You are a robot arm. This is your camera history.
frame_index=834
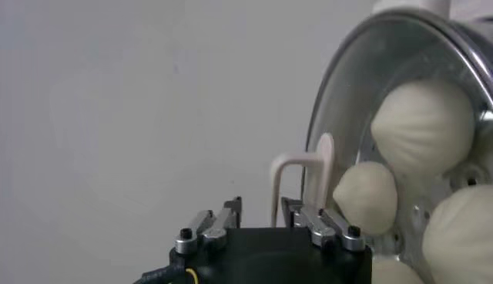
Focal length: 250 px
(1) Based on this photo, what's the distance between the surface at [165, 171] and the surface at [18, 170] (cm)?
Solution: A string stretched from the surface at [165, 171] to the surface at [18, 170] would measure 30.9 cm.
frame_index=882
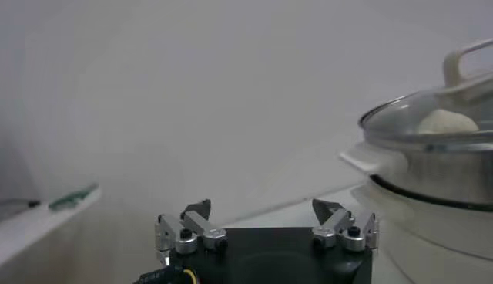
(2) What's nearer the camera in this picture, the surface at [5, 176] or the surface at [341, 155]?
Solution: Comparing the surface at [5, 176] and the surface at [341, 155], the smaller distance from the camera belongs to the surface at [341, 155].
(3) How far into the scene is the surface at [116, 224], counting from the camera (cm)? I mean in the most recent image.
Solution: The range from the camera to the surface at [116, 224] is 66.3 cm.
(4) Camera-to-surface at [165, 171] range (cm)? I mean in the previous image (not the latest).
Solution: The surface at [165, 171] lies at roughly 53.2 cm from the camera.
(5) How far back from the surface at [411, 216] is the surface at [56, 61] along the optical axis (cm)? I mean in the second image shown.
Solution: The offset in depth of the surface at [56, 61] relative to the surface at [411, 216] is 31.6 cm.
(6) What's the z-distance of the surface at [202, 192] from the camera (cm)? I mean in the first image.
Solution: The depth of the surface at [202, 192] is 54.1 cm.
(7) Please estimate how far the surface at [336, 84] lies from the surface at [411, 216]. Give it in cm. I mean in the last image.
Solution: Between the surface at [336, 84] and the surface at [411, 216], the distance is 40.4 cm.
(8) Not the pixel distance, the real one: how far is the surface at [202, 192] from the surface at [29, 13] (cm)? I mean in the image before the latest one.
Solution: The surface at [29, 13] lies at a distance from the surface at [202, 192] of about 47.8 cm.
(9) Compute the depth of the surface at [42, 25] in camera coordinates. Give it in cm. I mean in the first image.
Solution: The z-distance from the camera to the surface at [42, 25] is 48.6 cm.
